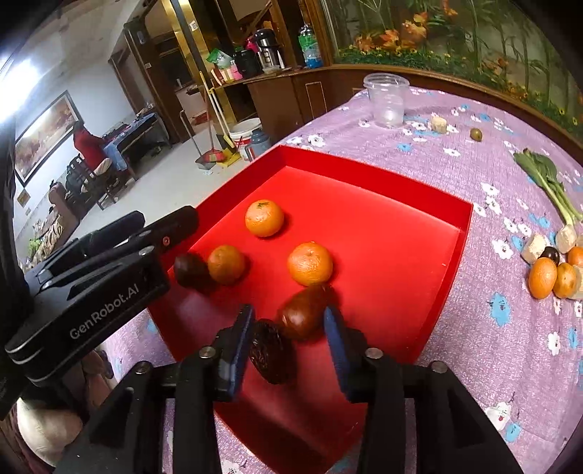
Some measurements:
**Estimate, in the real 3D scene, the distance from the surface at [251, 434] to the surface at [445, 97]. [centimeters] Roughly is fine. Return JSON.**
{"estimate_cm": 70}

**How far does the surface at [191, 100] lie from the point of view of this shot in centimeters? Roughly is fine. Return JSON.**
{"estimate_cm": 328}

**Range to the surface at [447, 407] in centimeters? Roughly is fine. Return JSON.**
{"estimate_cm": 4}

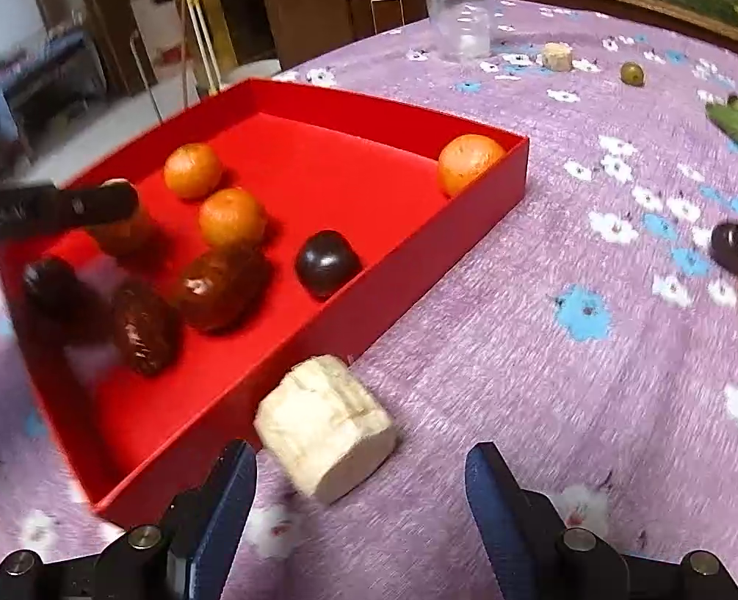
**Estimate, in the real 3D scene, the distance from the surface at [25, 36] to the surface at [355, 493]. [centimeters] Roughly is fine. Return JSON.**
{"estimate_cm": 530}

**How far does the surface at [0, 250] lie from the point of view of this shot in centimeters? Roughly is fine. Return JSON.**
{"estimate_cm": 21}

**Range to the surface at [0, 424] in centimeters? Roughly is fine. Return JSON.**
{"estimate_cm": 16}

